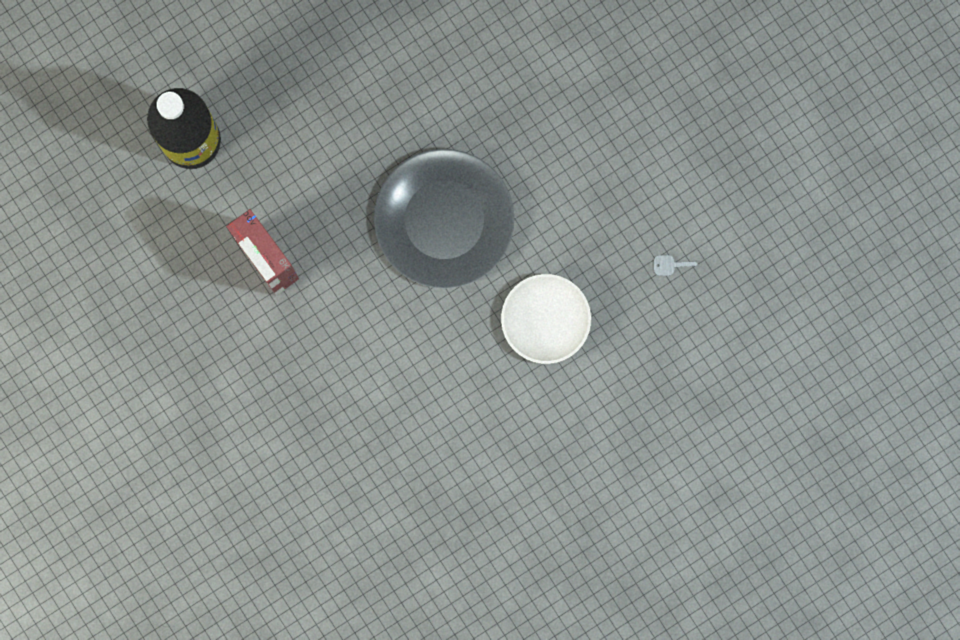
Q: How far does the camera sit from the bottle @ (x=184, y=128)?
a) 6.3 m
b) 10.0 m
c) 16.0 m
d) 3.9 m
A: d)
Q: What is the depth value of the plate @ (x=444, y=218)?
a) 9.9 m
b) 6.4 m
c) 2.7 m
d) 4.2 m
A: d)
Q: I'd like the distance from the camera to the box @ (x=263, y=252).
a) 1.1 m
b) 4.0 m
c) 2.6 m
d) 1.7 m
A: b)
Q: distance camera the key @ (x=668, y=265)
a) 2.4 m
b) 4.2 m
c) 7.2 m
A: b)
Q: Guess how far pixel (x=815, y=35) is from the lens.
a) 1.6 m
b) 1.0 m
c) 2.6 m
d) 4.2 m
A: d)
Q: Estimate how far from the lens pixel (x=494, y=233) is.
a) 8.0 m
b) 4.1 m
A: b)
